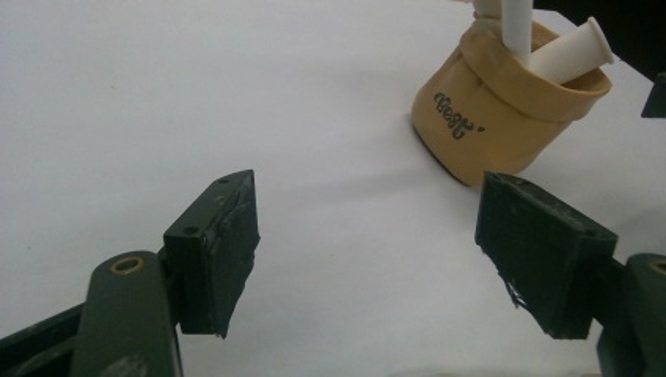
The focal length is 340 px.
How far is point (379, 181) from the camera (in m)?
0.197
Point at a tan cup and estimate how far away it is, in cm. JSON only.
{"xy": [490, 113], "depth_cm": 17.9}
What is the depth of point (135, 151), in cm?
16.5
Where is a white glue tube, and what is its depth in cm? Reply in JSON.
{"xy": [512, 19], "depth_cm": 15.6}
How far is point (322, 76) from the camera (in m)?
0.248
